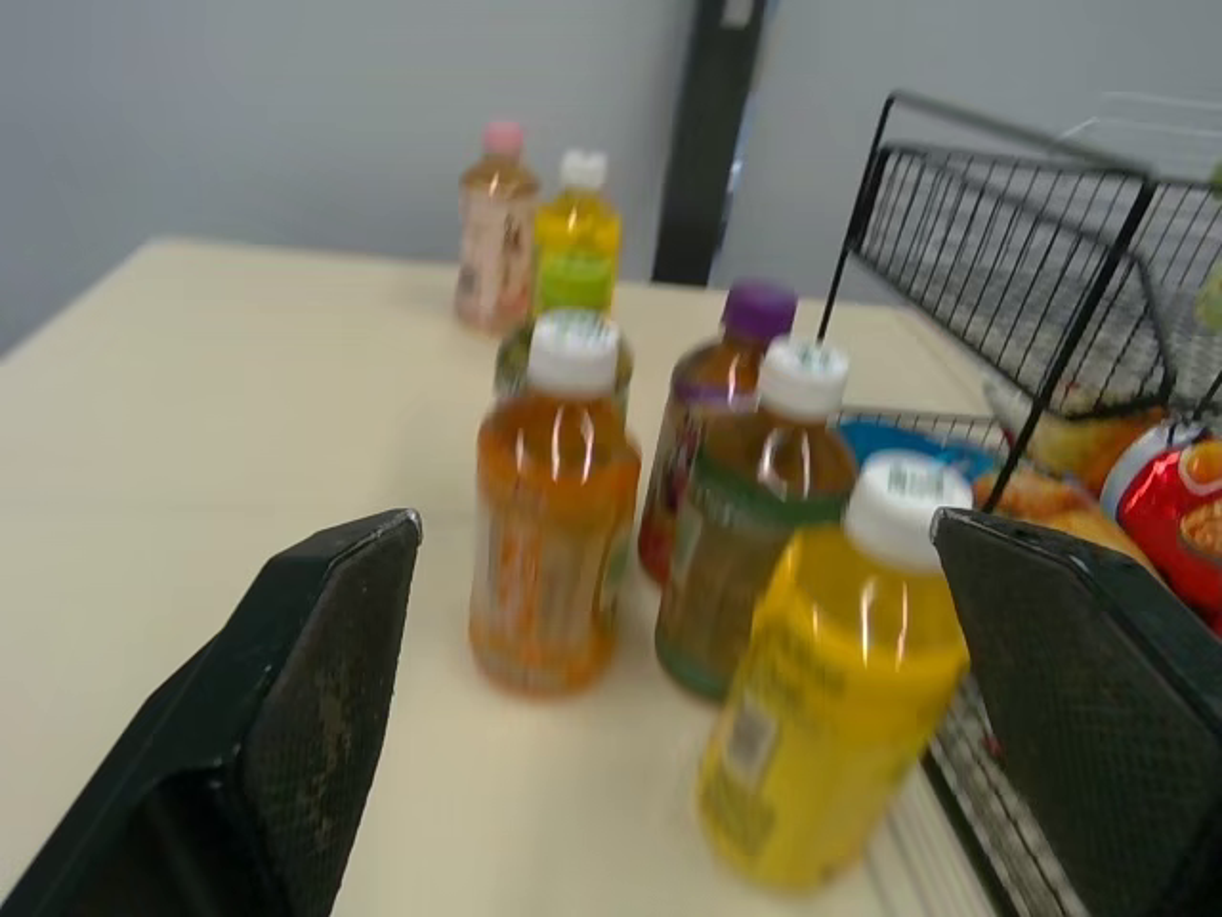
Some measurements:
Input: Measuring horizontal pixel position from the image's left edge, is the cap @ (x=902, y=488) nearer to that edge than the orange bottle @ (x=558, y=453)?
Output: no
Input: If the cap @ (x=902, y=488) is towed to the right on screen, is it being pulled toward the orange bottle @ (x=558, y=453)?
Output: no
